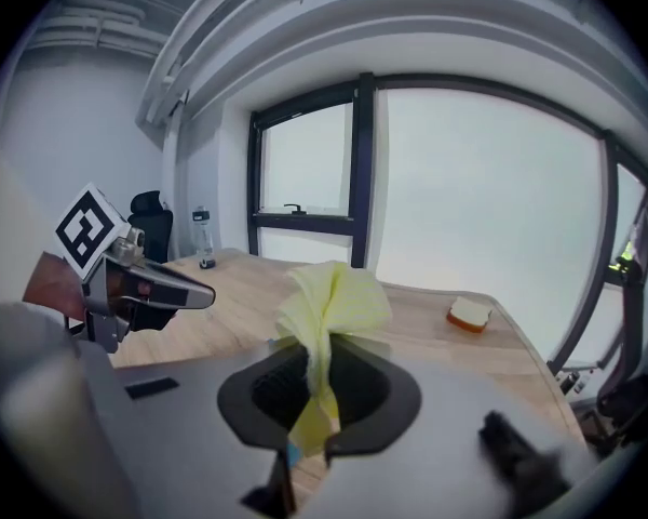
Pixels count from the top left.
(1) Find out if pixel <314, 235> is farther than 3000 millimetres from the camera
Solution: no
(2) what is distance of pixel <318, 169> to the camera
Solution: I'd say 96 centimetres.
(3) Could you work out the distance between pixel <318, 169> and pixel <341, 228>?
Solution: Around 42 centimetres, point to point.
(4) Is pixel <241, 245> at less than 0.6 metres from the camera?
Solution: no
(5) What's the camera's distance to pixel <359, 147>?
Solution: I'd estimate 74 centimetres.
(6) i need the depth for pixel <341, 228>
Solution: Roughly 94 centimetres from the viewpoint.
